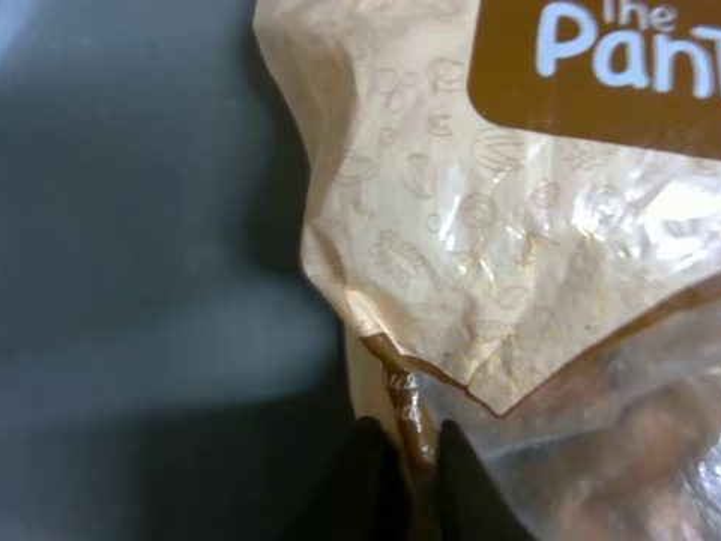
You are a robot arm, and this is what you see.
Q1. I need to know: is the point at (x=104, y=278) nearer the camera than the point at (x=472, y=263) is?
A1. No.

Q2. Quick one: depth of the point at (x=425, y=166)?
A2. I'd say 0.084 m.

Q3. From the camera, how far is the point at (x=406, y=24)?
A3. The camera is 0.090 m from the point at (x=406, y=24).

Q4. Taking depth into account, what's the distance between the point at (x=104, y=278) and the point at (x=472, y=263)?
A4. Best guess: 0.076 m.

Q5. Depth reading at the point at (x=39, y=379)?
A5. I'd say 0.104 m.

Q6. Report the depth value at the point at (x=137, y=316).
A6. It's roughly 0.105 m from the lens.

